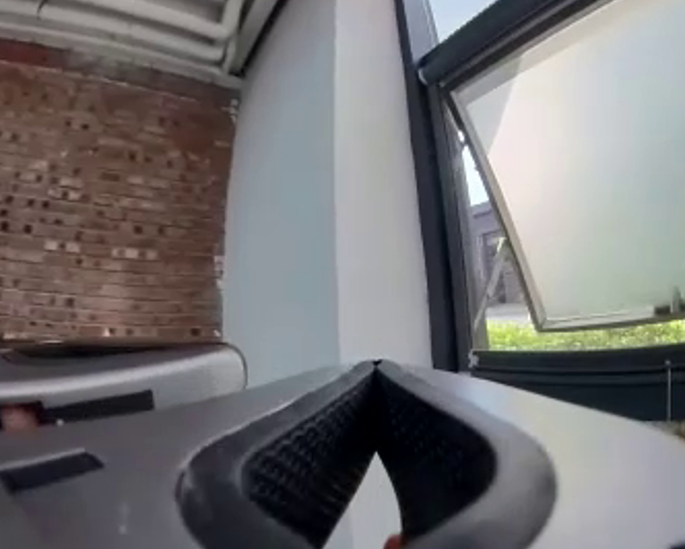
depth offset the surface at (112, 42) relative to the surface at (374, 131) = 48.2 cm
Euclidean distance the surface at (430, 3) to the surface at (112, 42) = 161.9 cm
far object the surface at (157, 133) vs the surface at (578, 225) = The surface at (157, 133)
the surface at (624, 155) z distance from camera = 52.1 cm
